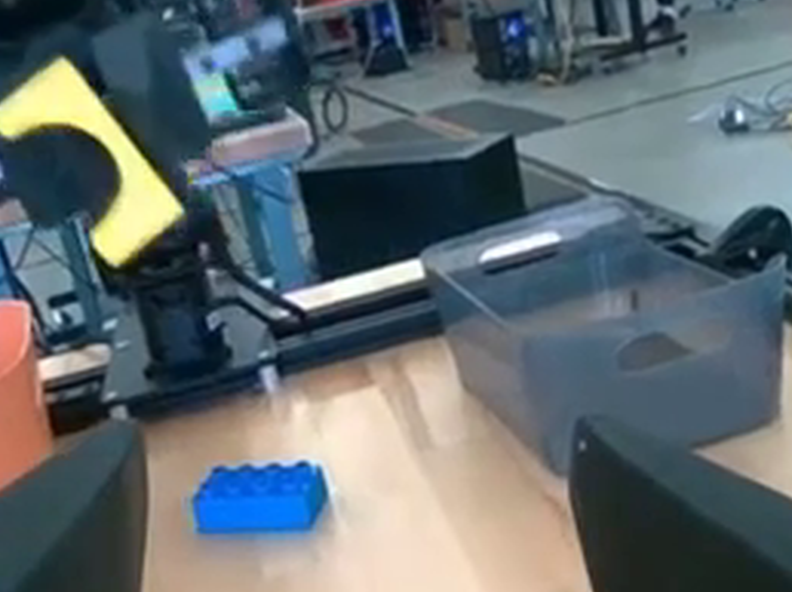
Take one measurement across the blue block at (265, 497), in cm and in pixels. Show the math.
True span: about 7.1 cm
Edge pixels: (191, 501), (326, 494)
Span in the image = sqrt((326 - 191)^2 + (501 - 494)^2) = 135 px
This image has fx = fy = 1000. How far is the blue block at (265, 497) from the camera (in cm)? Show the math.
Distance from the camera = focal length * true span / span in the image = 1000 * 7.1 / 135 = 52.6 cm
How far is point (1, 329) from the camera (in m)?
0.598
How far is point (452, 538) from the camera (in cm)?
46.2
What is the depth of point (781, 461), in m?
0.455
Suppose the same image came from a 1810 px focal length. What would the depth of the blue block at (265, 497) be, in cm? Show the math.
Distance from the camera = focal length * true span / span in the image = 1810 * 7.1 / 135 = 95.2 cm
